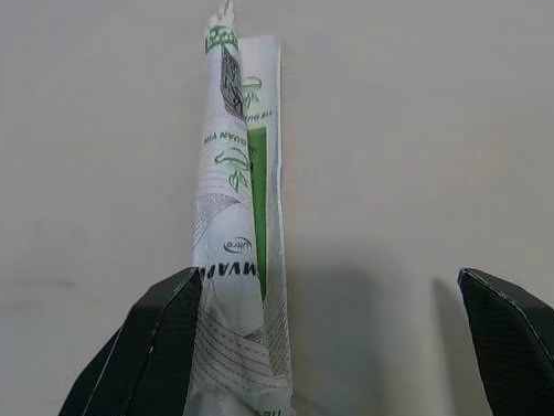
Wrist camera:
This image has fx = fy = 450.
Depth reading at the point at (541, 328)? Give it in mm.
75

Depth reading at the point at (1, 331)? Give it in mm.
129

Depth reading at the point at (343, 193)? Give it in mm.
148

